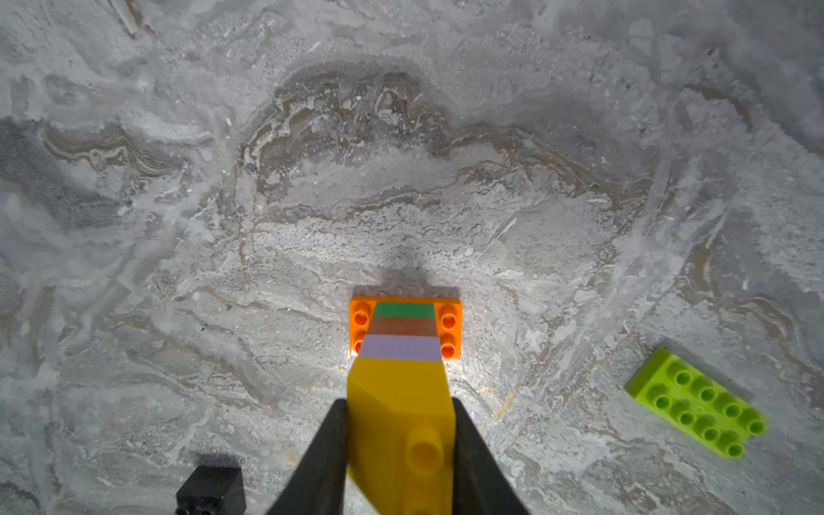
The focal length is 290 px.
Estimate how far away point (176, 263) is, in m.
0.169
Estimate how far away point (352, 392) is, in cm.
9.0
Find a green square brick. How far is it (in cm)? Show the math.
Pixel: (667, 387)
Edges: (681, 430), (714, 381)
Size in the image = sqrt((714 - 681)**2 + (430 - 381)**2) = 59 px
Actual size ~ 3.0 cm
Depth = focal length * actual size / size in the image = 290 * 3.0 / 59 = 14.7 cm
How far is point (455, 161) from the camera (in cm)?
15.3
